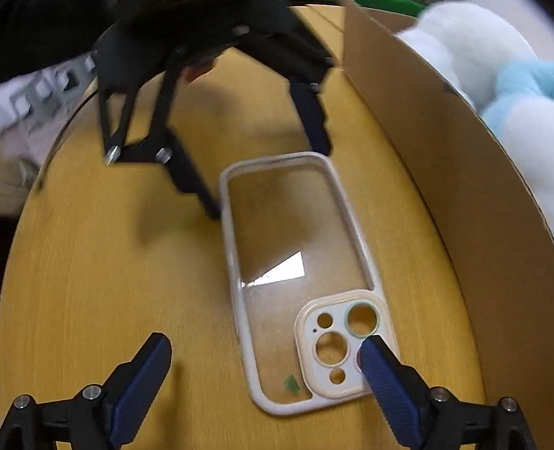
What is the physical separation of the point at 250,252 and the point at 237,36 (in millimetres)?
135

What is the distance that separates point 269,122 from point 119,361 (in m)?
0.229

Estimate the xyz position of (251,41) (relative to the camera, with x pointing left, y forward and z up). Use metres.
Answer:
(0.014, 0.138, 0.112)

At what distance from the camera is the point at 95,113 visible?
283 mm

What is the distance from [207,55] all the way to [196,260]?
130 millimetres

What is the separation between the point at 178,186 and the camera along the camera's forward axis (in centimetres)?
16.3

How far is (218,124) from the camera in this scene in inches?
9.57

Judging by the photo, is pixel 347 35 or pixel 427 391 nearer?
pixel 427 391

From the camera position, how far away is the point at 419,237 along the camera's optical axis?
17.8 cm

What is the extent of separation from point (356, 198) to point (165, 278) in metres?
0.144

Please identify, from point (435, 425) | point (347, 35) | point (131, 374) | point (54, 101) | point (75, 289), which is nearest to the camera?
point (435, 425)

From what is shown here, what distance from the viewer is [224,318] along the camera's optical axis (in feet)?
0.497

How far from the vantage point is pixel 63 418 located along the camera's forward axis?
0.046 meters

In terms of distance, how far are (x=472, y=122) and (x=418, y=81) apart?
58mm

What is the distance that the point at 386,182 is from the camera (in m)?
0.204

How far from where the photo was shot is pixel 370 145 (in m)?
0.225

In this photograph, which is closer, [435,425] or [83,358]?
[435,425]

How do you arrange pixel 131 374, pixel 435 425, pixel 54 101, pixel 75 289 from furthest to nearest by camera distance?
pixel 54 101 → pixel 75 289 → pixel 131 374 → pixel 435 425

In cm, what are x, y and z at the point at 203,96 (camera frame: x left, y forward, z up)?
(7.9, 27.3, 14.5)

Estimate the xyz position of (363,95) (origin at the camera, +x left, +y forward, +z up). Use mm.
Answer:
(-91, 254, 138)

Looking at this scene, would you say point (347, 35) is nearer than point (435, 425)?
No

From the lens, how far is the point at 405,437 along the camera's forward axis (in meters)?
0.057

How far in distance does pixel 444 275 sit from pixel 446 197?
0.178 ft
